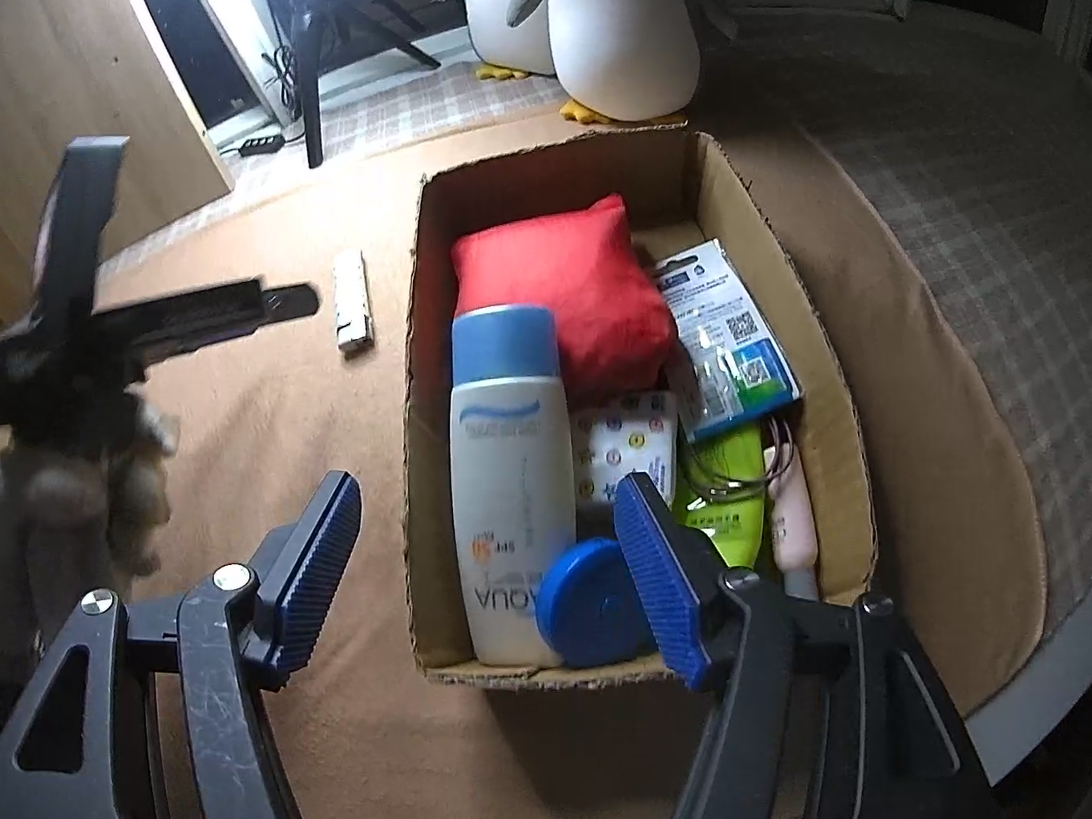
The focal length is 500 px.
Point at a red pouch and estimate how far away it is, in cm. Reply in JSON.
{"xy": [573, 264], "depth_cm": 22.3}
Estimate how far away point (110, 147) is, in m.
0.150
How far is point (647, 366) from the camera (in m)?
0.199
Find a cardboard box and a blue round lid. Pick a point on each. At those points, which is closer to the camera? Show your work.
Cardboard box: pixel (676, 181), depth ~ 27.8 cm
Blue round lid: pixel (493, 340), depth ~ 19.2 cm
Depths: 19.2 < 27.8
Closer: blue round lid
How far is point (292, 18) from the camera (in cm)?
38.0
